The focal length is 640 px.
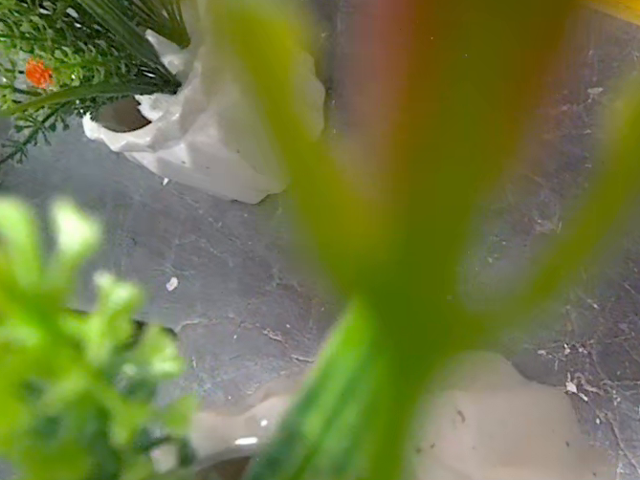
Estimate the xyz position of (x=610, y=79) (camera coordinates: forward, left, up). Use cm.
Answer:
(27.6, -13.2, 7.0)

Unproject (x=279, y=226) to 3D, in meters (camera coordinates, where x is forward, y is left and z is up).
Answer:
(0.370, 0.016, 0.006)

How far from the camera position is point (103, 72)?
0.286 m

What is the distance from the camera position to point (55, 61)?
0.265 m

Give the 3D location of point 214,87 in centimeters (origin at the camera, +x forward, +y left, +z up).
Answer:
(31.7, 4.0, 6.1)

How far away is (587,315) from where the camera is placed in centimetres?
26.0

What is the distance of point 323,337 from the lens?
33.9cm

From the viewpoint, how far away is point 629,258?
0.255m

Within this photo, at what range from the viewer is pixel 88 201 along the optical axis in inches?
18.12

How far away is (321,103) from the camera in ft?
1.212

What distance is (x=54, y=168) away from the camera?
0.484 m

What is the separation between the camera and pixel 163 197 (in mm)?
424
